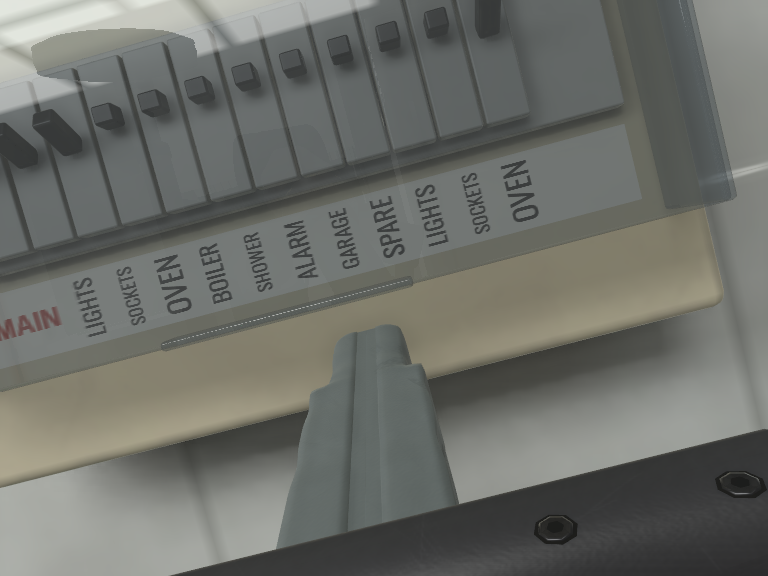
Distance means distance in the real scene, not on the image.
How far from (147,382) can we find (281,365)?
0.184 ft

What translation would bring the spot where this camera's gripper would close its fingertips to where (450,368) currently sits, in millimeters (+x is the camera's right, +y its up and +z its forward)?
(29, -8, 48)

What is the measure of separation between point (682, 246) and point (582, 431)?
0.124m

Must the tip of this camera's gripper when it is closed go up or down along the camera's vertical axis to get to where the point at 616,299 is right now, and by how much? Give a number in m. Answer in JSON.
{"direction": "up", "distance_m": 0.020}

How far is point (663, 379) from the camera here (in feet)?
0.992

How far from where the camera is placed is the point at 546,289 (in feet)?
0.747

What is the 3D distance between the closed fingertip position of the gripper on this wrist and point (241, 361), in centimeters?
7.5

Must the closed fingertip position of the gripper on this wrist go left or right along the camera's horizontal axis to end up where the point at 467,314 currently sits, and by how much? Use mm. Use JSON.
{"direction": "right", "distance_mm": 36}

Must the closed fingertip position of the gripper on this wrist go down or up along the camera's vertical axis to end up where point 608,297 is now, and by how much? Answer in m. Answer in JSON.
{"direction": "up", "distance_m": 0.020}

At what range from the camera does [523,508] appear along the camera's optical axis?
0.068 m

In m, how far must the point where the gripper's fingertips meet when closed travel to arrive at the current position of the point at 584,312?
0.094

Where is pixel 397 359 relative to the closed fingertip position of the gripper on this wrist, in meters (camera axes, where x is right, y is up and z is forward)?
(0.006, 0.005, -0.033)

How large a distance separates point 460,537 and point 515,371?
9.70 inches

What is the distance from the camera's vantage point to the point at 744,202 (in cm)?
29.5

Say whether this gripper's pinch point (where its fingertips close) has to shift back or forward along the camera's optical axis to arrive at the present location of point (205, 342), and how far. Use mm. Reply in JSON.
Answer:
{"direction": "forward", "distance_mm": 49}

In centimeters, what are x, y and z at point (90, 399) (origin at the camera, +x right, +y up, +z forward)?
(-12.2, -4.6, 23.7)

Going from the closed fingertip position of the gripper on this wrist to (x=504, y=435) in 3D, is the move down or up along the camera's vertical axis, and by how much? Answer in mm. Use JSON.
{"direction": "down", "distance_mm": 55}

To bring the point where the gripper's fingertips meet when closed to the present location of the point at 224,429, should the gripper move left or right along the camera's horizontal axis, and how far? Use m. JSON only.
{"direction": "left", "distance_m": 0.064}

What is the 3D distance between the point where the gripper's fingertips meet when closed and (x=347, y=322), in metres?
0.050

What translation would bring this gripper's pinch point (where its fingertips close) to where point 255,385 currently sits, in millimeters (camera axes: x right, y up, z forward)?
(-50, -16, 50)
